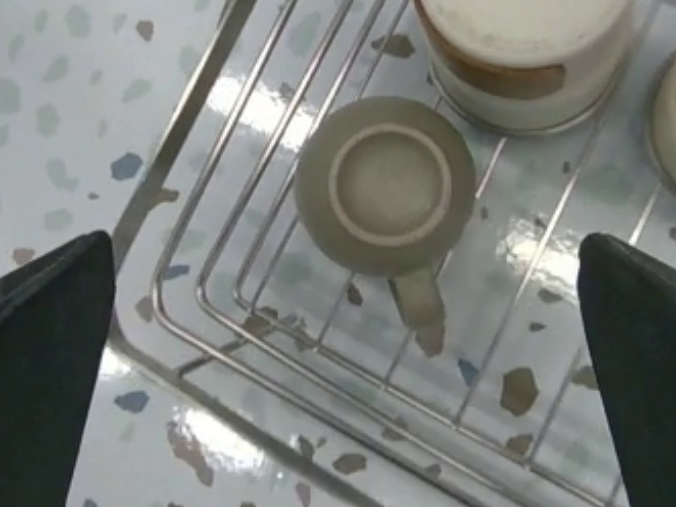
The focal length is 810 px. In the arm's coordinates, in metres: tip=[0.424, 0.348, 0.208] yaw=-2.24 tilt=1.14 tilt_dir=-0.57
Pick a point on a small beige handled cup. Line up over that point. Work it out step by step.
Small beige handled cup: at (384, 191)
Spot straight below the gripper: (423, 303)
Gap right in the image: about -0.009 m
Gap up in the image: about 0.035 m
Image right, in the arm's axes = (cos(yaw), sin(yaw)) = (cos(-2.24), sin(-2.24)) = (-0.620, -0.784)
Image up, in the arm's axes = (-sin(yaw), cos(yaw)) = (0.784, -0.620)
Move = gap right * image right + gap up * image up = -0.009 * (-0.620, -0.784) + 0.035 * (0.784, -0.620) = (0.033, -0.015) m
Target = tip + move = (0.424, 0.348) + (0.033, -0.015) = (0.457, 0.333) m
Length of the move = sqrt(0.033^2 + (-0.015)^2) = 0.036 m
Lined up already (within 0.02 m)? 0.036 >= 0.02, so no
